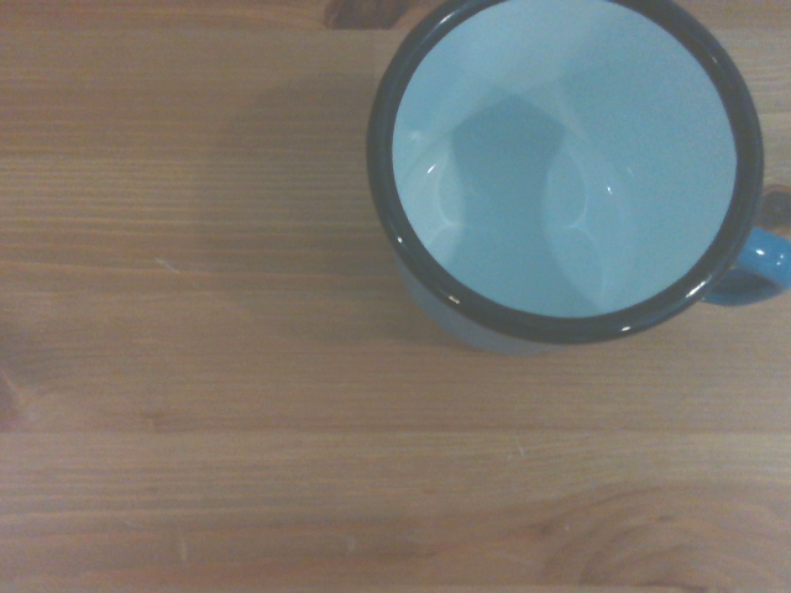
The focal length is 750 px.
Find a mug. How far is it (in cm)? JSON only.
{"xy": [569, 162], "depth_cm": 24.0}
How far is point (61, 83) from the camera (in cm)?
25.9
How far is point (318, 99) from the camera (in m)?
0.26
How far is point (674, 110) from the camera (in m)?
0.19
